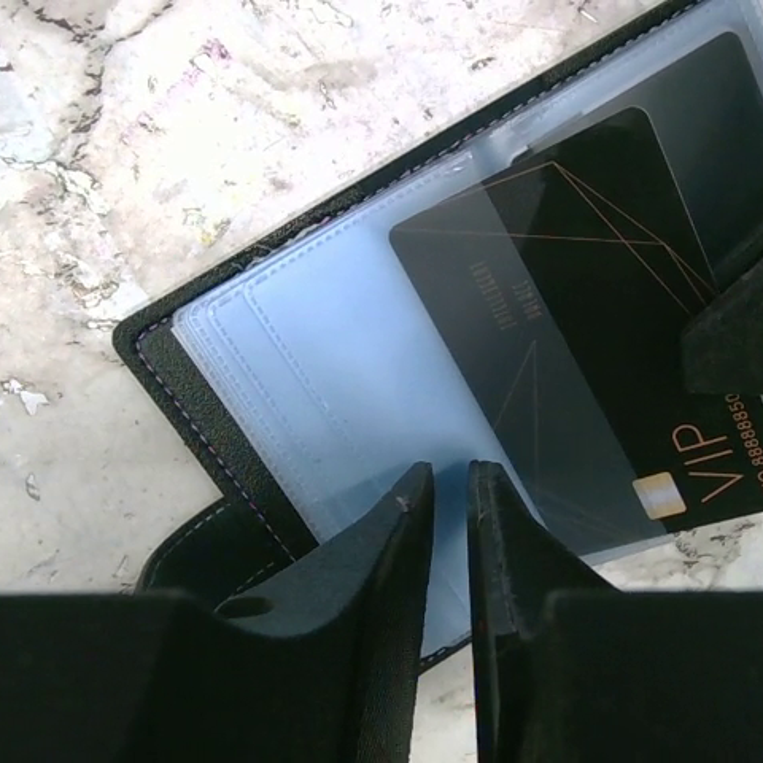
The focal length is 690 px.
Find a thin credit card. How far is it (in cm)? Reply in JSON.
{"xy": [555, 263], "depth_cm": 13.6}
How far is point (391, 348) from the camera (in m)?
0.143
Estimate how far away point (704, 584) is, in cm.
18.1
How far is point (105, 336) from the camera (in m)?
0.137
